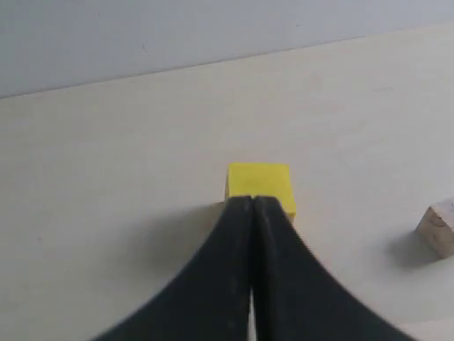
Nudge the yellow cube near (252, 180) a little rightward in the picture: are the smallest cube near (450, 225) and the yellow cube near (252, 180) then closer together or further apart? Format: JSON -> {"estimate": "closer together"}
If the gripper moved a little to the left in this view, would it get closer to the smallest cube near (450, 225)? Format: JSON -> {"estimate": "no"}
